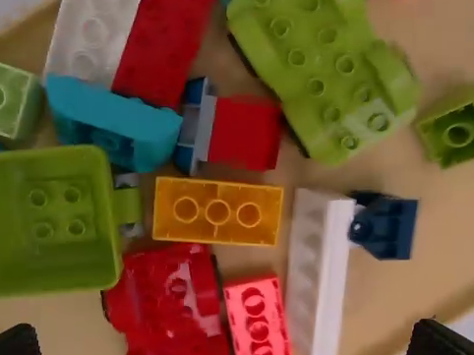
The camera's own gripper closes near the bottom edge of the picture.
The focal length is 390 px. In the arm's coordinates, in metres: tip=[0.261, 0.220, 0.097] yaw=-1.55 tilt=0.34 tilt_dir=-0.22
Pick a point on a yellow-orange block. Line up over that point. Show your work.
Yellow-orange block: pixel (216, 210)
Spot straight below the gripper: (208, 248)
Offset right in the image ≈ 0.004 m
Offset up in the image ≈ 0.019 m
Image right, in the arm's axes = (cos(yaw), sin(yaw)) = (cos(-1.55), sin(-1.55)) = (0.021, -1.000)
Image up, in the arm's axes = (-sin(yaw), cos(yaw)) = (1.000, 0.021)
Move = offset right × image right + offset up × image up = 0.004 × (0.021, -1.000) + 0.019 × (1.000, 0.021) = (0.019, -0.004) m
New position = tip + move = (0.261, 0.220) + (0.019, -0.004) = (0.280, 0.216) m
Length of the move = √(0.019² + (-0.004)²) = 0.019 m
Lined up before the move (within 0.02 m)? 0.019 < 0.02, so yes
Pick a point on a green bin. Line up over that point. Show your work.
Green bin: pixel (39, 220)
Spot straight below the gripper: (208, 248)
Offset right in the image ≈ -0.079 m
Offset up in the image ≈ 0.018 m
Image right, in the arm's axes = (cos(yaw), sin(yaw)) = (cos(-1.55), sin(-1.55)) = (0.021, -1.000)
Image up, in the arm's axes = (-sin(yaw), cos(yaw)) = (1.000, 0.021)
Move = offset right × image right + offset up × image up = -0.079 × (0.021, -1.000) + 0.018 × (1.000, 0.021) = (0.016, 0.079) m
New position = tip + move = (0.261, 0.220) + (0.016, 0.079) = (0.277, 0.299) m
Length of the move = √(0.016² + 0.079²) = 0.081 m
Lined up before the move (within 0.02 m)? 0.081 ≥ 0.02, so no
